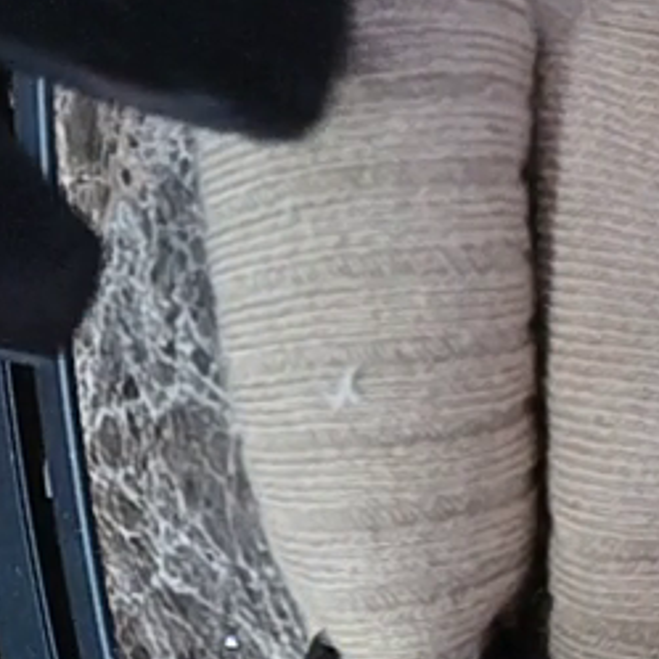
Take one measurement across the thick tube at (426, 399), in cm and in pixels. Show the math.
Actual size ≈ 2.6 cm
Edge pixels: (227, 401), (534, 399)
Size in the image = √((534 - 227)² + (401 - 399)²) = 307 px
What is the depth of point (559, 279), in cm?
7.1
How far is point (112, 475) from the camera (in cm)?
13.0
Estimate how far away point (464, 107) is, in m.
0.067
